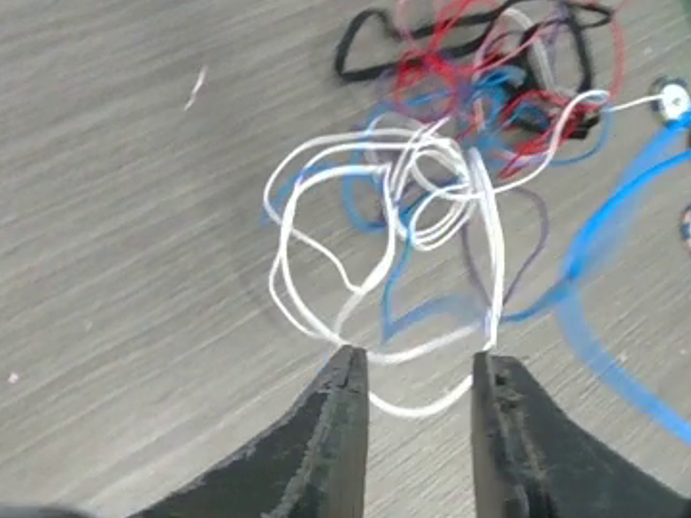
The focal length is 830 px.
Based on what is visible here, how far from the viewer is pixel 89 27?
16.23 inches

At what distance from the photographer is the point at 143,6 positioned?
0.424 metres

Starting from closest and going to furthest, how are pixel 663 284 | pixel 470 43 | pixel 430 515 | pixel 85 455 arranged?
pixel 85 455 < pixel 430 515 < pixel 470 43 < pixel 663 284

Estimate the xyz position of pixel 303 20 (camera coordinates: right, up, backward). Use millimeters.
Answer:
(-21, 129, -456)

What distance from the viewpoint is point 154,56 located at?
1.384ft

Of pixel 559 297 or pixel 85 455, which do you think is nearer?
pixel 85 455

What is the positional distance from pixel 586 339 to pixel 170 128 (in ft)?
0.879

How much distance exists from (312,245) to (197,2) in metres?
0.136

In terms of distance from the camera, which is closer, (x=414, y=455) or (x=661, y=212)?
(x=414, y=455)

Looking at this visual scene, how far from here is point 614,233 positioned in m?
0.513

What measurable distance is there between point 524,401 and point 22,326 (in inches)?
12.18

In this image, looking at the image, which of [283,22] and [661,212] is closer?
[283,22]

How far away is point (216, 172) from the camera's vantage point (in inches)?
16.68

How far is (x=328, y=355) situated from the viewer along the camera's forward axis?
43.0 centimetres

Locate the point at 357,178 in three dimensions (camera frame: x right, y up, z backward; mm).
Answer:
(8, 44, -453)

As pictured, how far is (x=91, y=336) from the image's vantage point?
390 mm

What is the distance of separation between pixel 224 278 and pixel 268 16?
143 millimetres

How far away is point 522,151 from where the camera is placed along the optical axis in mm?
491

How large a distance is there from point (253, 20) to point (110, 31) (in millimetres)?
72

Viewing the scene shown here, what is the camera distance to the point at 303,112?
0.447 meters

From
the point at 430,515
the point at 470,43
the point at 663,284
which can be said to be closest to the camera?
the point at 430,515

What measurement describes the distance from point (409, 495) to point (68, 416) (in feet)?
0.563

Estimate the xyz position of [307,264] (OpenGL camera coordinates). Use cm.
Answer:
(-1.8, -0.3, -43.4)
